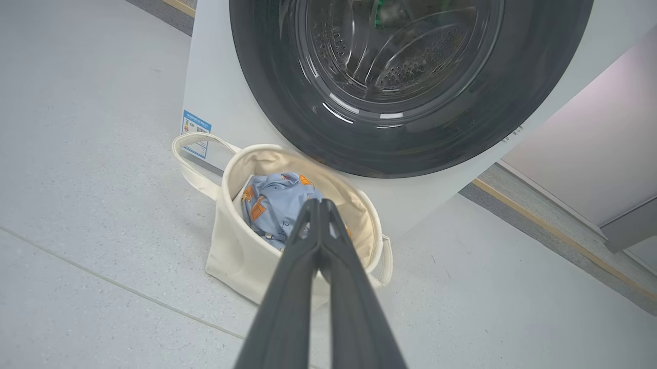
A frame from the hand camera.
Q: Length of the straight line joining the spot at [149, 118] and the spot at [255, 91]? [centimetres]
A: The straight-line distance between the spot at [149, 118] and the spot at [255, 91] is 44.4 centimetres.
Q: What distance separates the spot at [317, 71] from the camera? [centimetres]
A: In camera coordinates, the spot at [317, 71] has a depth of 46.7 centimetres.
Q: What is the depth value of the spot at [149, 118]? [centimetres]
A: Seen from the camera, the spot at [149, 118] lies at a depth of 70.0 centimetres.
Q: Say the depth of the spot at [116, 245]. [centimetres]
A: From the lens, the spot at [116, 245] is about 46.3 centimetres away.
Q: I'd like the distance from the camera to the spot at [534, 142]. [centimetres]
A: Measured from the camera, the spot at [534, 142] is 143.7 centimetres away.
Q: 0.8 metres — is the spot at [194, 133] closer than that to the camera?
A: Yep
